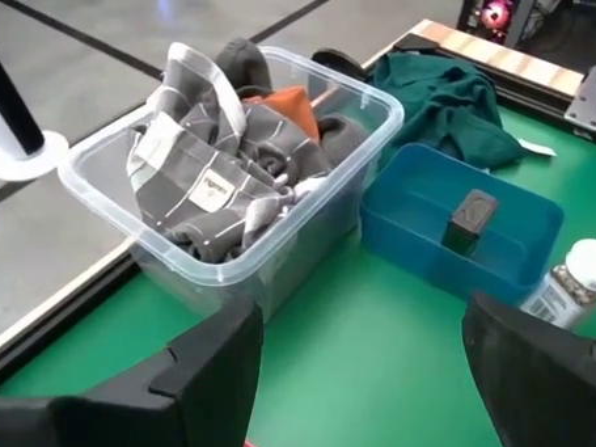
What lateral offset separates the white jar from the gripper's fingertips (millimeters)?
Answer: right by 199
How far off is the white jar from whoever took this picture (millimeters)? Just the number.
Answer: 340
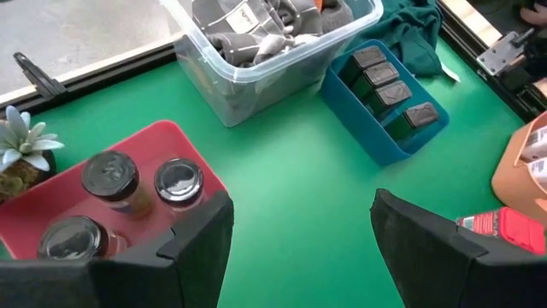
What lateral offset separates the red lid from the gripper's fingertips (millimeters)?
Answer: right by 314
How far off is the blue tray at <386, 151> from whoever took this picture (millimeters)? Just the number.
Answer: 417
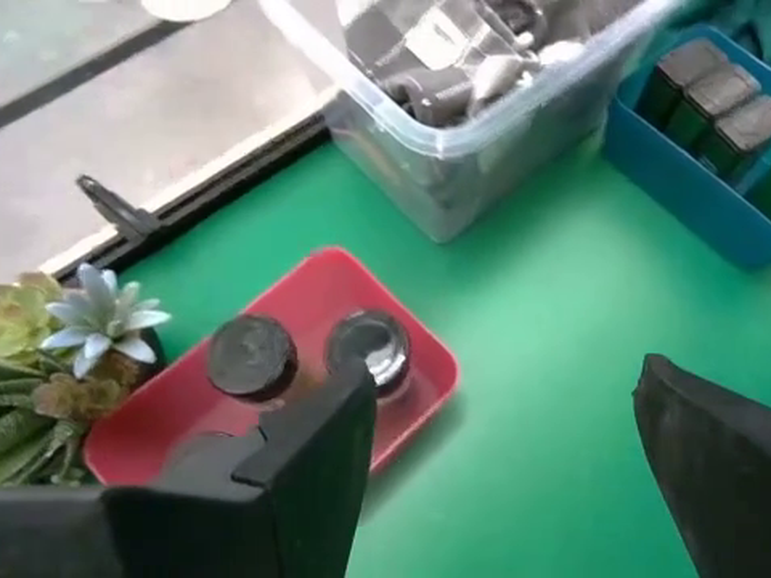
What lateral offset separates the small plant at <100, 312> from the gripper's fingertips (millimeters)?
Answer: left by 208
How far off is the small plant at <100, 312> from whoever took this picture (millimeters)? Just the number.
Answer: 286
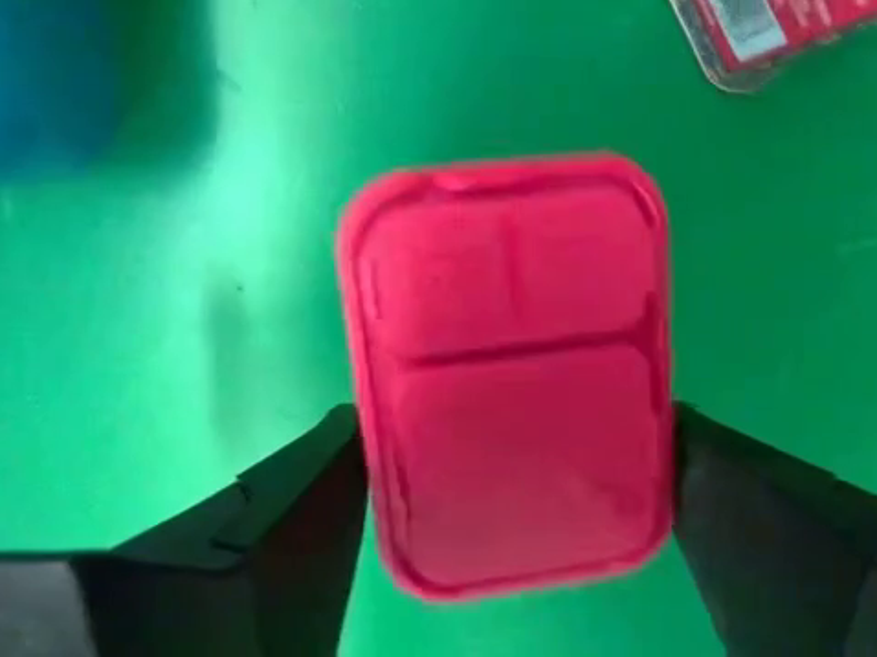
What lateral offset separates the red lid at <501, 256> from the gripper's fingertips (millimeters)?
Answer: left by 4
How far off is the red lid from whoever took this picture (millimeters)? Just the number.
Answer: 82
